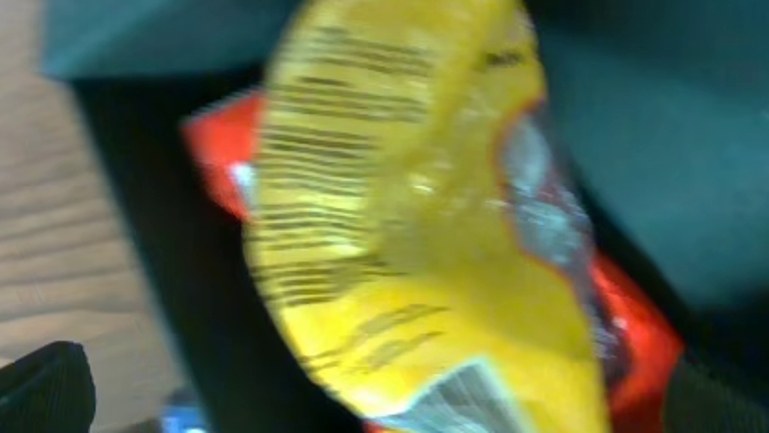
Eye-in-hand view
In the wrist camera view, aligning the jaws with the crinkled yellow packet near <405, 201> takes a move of 0.01 m right and 0.01 m up.
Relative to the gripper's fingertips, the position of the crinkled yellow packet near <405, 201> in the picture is higher.
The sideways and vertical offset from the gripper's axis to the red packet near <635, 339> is 0.07 m right and 0.04 m down.
